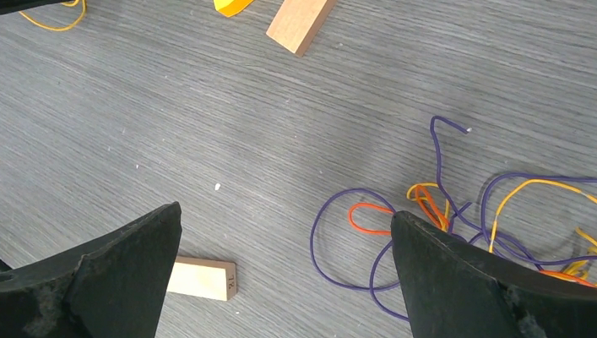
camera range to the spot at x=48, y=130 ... 341 mm.
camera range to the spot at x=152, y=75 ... 290 mm.
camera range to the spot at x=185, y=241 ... 289 mm.
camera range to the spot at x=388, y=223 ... 229 mm.
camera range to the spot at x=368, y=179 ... 232 mm.
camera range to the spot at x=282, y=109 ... 250 mm.
